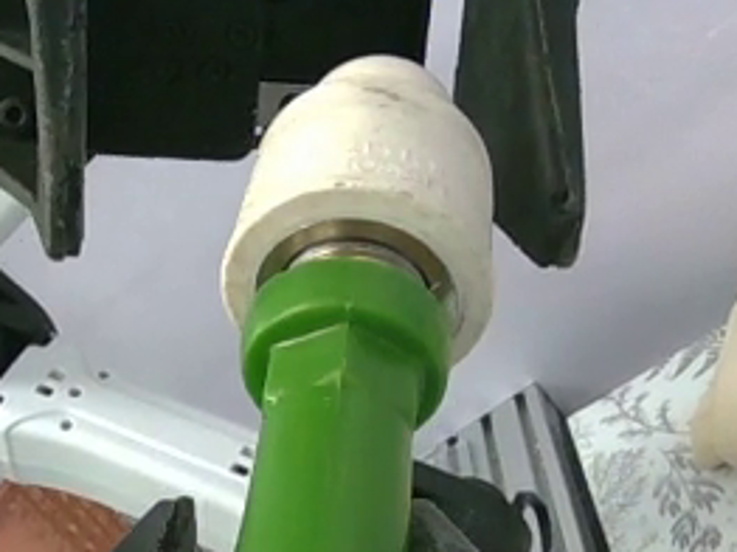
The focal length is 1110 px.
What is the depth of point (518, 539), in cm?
49.8
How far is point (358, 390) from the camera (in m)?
0.13
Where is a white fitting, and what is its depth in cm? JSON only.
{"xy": [375, 147], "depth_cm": 14.9}
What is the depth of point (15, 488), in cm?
88.0
